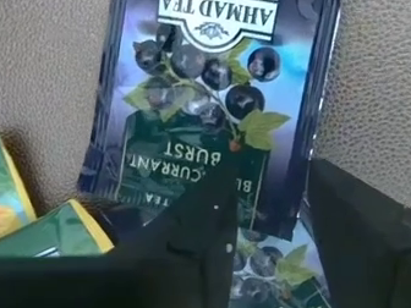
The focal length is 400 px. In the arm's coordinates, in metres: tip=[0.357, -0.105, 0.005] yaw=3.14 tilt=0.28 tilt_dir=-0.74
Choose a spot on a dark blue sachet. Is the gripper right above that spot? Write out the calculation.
Dark blue sachet: pixel (213, 93)
Going straight down, the gripper lands at: (278, 175)
Gap right in the image ≈ -0.017 m
Gap up in the image ≈ 0.022 m
Image right, in the arm's axes = (cos(yaw), sin(yaw)) = (cos(3.14), sin(3.14)) = (-1.000, 0.002)
Image up, in the arm's axes = (-sin(yaw), cos(yaw)) = (-0.002, -1.000)
Move = gap right × image right + gap up × image up = -0.017 × (-1.000, 0.002) + 0.022 × (-0.002, -1.000) = (0.017, -0.022) m
New position = tip + move = (0.357, -0.105) + (0.017, -0.022) = (0.374, -0.127) m
Distance to move = √(0.017² + (-0.022)²) = 0.028 m
Lined up (within 0.02 m)? 0.028 ≥ 0.02, so no
